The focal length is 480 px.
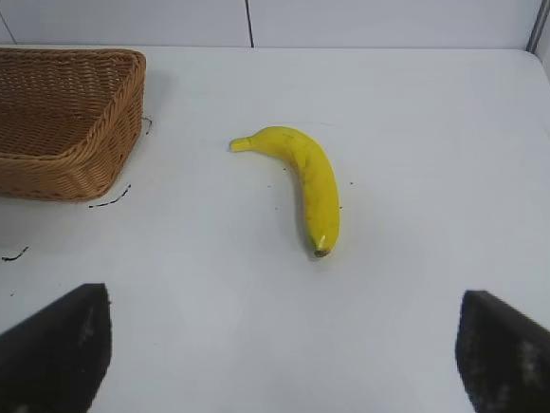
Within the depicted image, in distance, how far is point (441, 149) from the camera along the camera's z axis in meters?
0.536

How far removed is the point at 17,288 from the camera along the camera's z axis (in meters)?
0.431

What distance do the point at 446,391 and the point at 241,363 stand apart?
0.149m

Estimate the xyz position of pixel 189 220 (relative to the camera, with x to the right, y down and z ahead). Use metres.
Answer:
(-0.084, 0.014, 0.477)

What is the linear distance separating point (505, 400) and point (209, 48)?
2.281 feet

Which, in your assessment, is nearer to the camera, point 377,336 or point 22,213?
point 377,336

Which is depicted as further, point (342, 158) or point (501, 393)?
point (342, 158)

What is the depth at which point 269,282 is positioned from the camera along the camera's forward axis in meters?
0.421

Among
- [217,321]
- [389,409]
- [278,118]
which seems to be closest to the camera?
[389,409]

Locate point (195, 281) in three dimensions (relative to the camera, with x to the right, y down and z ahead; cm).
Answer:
(-6.9, 6.5, 42.6)

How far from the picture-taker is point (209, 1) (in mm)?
680

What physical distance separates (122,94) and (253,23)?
28.0 centimetres

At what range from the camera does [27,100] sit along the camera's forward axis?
0.609 meters

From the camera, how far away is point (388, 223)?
1.520 ft

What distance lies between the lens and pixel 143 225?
47.6 centimetres

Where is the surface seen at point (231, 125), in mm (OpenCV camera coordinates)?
(-52, -97, 585)

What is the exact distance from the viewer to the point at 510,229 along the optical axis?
1.480ft

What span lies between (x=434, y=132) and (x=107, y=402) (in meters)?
0.429

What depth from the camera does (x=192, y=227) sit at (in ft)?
1.546

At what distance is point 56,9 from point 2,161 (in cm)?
38.9

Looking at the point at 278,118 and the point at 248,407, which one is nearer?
the point at 248,407

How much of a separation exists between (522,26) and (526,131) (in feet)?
0.629

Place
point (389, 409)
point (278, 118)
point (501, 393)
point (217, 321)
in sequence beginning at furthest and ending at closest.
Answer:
point (278, 118) > point (217, 321) > point (389, 409) > point (501, 393)
